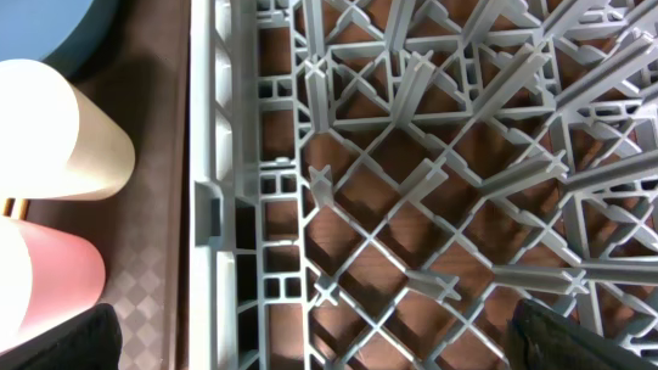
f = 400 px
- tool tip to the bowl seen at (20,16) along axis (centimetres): 26.8
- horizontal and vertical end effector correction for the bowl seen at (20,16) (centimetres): left: 23.0, then up: 6.9
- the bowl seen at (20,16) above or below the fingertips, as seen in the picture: above
